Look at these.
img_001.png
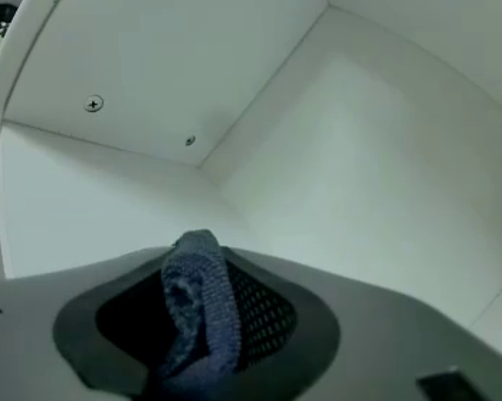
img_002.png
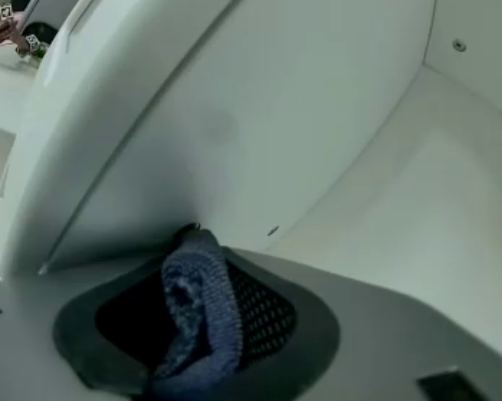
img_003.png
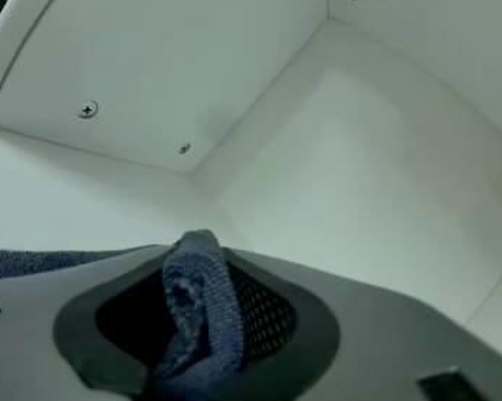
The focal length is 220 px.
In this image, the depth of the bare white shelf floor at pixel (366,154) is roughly 23.6 centimeters.
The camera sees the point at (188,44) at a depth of 12.9 centimeters.
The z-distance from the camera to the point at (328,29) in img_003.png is 23.6 centimeters.
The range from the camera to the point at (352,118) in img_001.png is 23.4 centimeters.
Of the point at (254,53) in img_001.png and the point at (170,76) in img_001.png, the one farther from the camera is the point at (254,53) in img_001.png.
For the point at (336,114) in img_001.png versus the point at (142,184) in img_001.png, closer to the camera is the point at (142,184) in img_001.png.
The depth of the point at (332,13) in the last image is 22.4 centimeters.
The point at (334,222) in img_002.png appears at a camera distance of 25.5 centimeters.
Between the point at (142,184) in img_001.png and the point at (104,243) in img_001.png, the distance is 7.4 centimeters.
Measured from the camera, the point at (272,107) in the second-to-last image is 7.5 centimeters away.
